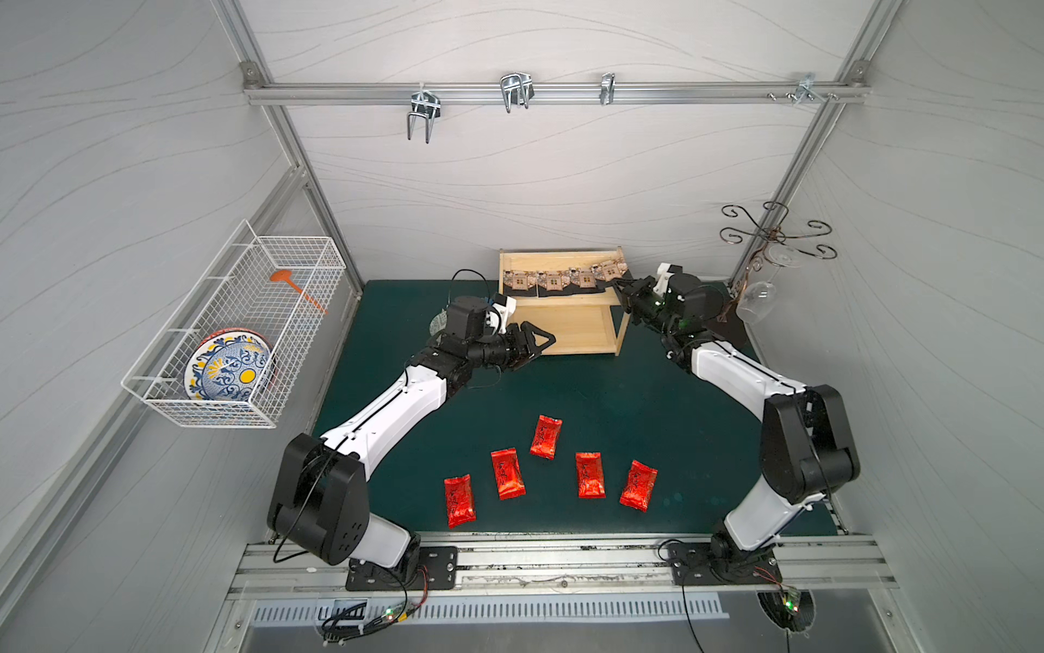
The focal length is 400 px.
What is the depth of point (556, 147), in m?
0.927
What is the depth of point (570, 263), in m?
0.995
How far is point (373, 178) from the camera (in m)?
0.997
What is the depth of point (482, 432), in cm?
92.7
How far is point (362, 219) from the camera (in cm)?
109.0
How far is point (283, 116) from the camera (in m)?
0.858
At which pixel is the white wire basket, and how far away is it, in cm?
(273, 296), 77.4 cm
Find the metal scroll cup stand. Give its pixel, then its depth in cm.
(731, 235), 87.7 cm
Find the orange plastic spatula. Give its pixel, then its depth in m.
(280, 275), 0.802 m
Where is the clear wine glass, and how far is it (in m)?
(757, 293), 0.922 m
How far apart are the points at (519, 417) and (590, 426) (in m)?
0.170
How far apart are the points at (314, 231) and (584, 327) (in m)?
0.774
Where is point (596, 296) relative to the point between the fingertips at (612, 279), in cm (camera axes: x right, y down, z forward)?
-3.1, 3.7, 2.5
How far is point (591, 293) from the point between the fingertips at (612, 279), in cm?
5.9
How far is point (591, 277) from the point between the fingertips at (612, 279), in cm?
6.9
